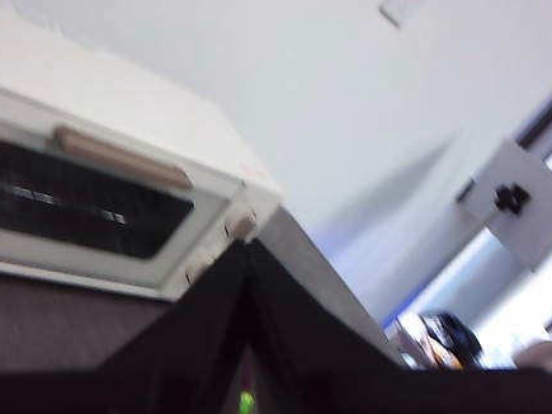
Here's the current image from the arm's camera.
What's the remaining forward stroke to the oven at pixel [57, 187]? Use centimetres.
35.3 centimetres

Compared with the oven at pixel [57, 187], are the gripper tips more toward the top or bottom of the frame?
bottom

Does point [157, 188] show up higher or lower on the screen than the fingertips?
higher

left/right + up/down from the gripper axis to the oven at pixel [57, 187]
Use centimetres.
16.5 centimetres left, 14.3 centimetres down

